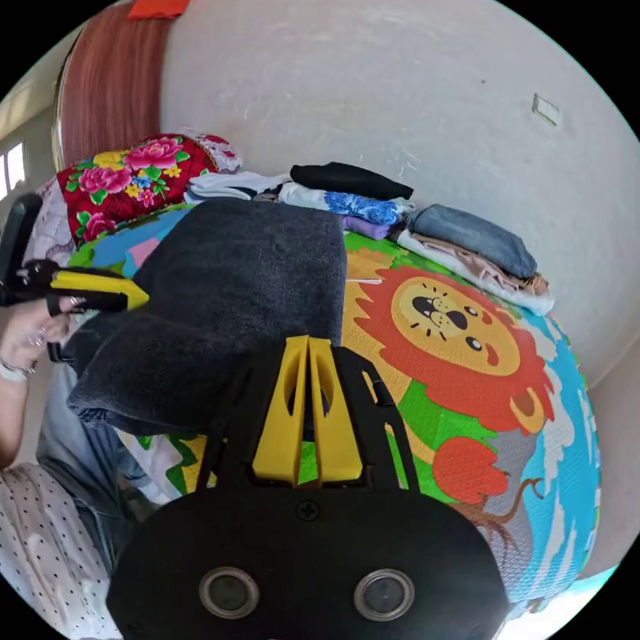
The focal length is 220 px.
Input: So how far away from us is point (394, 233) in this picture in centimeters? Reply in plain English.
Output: The depth is 73.9 centimetres.
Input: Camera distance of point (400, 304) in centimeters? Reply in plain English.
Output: Roughly 43.3 centimetres from the viewpoint.
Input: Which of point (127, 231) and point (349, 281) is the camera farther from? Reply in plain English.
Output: Point (127, 231) is the more distant one.
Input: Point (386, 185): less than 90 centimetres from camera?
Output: yes
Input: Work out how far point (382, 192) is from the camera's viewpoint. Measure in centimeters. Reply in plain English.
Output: It's roughly 66.2 centimetres from the lens.
